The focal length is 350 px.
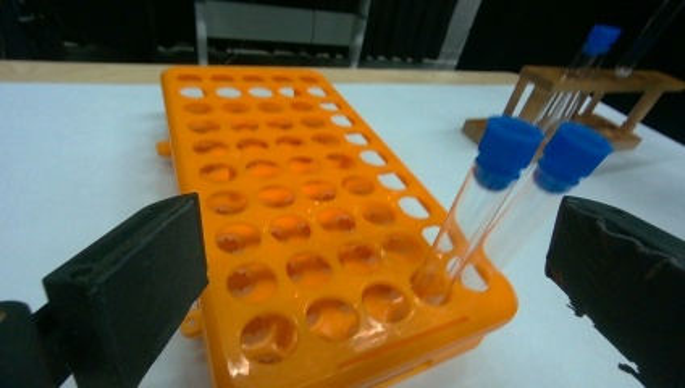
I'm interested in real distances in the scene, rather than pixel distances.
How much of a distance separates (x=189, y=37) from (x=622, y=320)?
2.28 metres

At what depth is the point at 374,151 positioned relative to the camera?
0.22 m

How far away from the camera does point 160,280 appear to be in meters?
0.07

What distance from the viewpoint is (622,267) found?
0.220 feet

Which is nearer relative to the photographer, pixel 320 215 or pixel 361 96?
pixel 320 215

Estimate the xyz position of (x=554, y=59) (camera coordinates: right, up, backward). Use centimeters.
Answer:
(72.5, 46.4, -119.0)

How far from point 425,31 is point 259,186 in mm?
2644

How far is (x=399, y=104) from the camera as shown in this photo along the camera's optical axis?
40.4 cm

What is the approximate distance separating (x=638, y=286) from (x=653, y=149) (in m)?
0.53

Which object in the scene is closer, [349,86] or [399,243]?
[399,243]

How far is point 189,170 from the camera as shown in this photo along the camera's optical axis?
170mm

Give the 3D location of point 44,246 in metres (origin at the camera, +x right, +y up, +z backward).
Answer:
(-0.152, -0.026, -0.178)

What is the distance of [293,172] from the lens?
0.608 ft

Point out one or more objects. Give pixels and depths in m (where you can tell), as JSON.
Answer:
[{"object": "wooden rack", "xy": [598, 92]}, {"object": "orange rack", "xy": [323, 233], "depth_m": 0.155}, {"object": "white table", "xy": [81, 154], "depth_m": 0.236}]

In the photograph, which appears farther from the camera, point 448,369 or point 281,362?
point 448,369

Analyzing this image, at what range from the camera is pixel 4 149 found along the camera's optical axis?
0.738ft

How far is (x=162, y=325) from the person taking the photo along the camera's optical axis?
69 millimetres

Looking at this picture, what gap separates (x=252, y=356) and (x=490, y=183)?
0.09 metres
